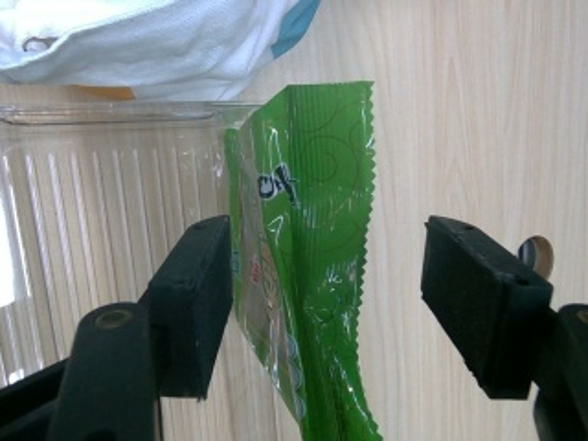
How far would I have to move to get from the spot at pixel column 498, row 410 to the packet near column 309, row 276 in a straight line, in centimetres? 33.3 cm
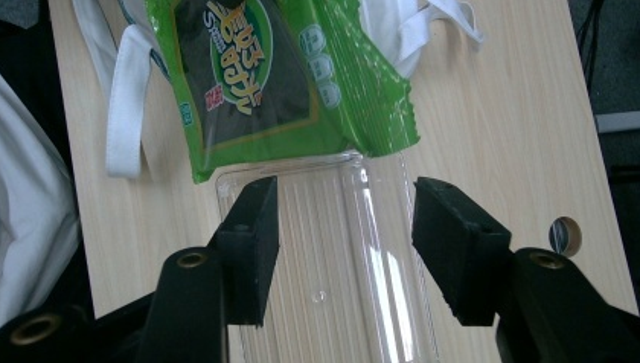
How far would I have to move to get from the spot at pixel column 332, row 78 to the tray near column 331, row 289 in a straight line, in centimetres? 26.5 cm
